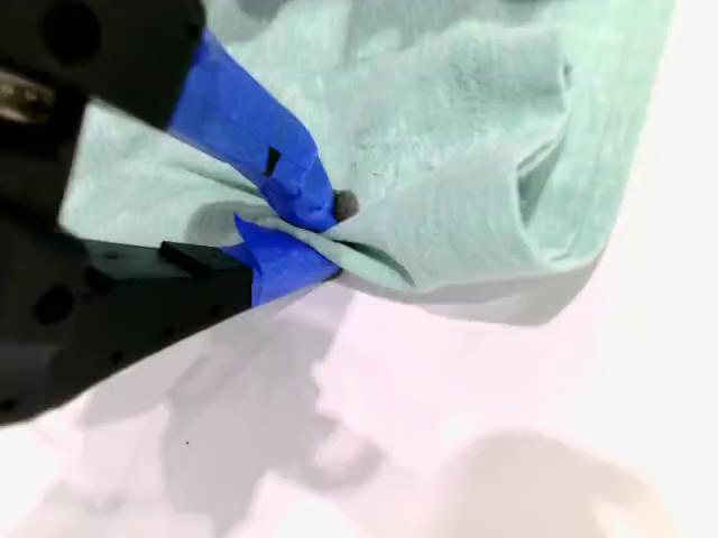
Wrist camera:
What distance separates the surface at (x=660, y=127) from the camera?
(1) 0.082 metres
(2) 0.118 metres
2
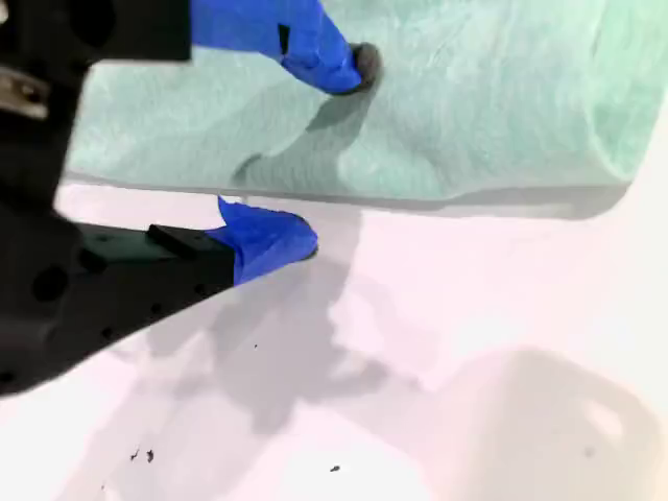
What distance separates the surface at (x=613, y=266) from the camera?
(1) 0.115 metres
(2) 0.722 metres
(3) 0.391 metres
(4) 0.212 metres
1
